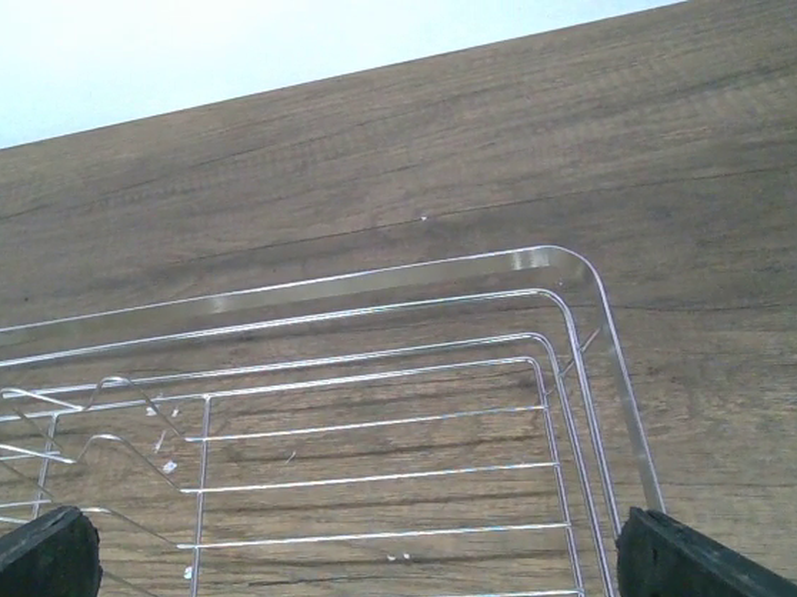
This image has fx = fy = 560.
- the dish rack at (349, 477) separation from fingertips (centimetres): 23.6
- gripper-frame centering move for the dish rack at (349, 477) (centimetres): 0.4 left / 13.8 down
